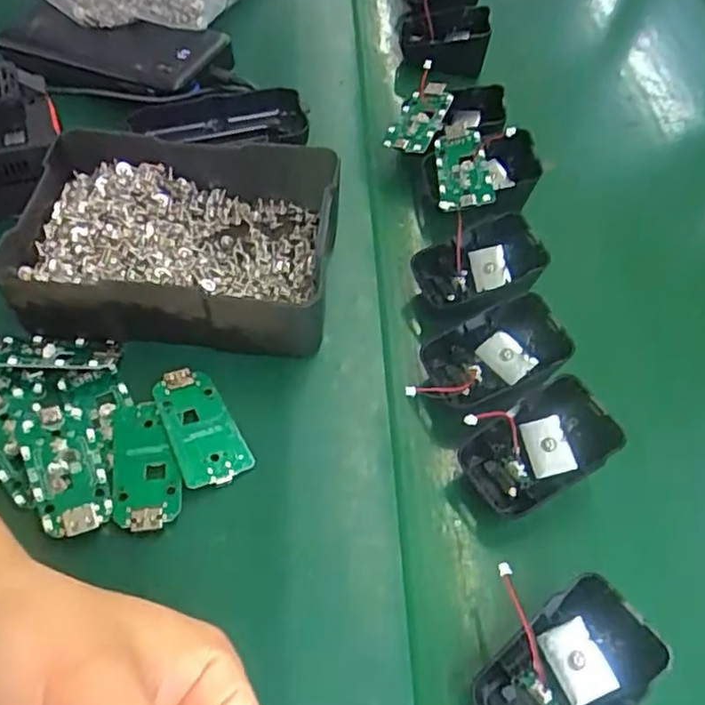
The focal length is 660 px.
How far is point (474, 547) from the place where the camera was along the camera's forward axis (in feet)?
0.994

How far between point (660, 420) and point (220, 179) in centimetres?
89.5

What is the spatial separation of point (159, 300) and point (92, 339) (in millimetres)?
53

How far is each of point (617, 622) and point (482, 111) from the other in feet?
1.094

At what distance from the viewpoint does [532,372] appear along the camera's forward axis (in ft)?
1.084

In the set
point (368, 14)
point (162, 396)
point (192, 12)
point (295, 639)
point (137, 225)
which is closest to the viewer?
point (295, 639)

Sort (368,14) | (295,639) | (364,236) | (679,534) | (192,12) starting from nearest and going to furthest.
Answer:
(295,639)
(364,236)
(192,12)
(368,14)
(679,534)

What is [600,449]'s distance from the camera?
29.7 centimetres

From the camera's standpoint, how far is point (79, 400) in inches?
12.85

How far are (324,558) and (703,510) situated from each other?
948 millimetres

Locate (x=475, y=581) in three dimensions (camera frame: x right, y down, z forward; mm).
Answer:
(55, 102, 294)

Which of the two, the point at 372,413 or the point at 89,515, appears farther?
the point at 372,413

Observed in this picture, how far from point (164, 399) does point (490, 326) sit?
0.170 m

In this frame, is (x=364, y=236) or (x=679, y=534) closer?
(x=364, y=236)

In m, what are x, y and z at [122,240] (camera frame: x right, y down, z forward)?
(-0.120, -0.059, 0.345)

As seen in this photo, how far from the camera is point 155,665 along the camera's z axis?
0.601 ft

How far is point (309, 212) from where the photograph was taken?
39.6 centimetres

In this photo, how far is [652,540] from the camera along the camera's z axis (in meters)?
1.071

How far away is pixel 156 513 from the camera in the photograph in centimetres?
28.9

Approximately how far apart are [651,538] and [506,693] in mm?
931

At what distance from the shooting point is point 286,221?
1.293 ft

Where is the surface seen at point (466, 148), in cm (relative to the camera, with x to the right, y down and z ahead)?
(7.2, -12.9, 41.7)
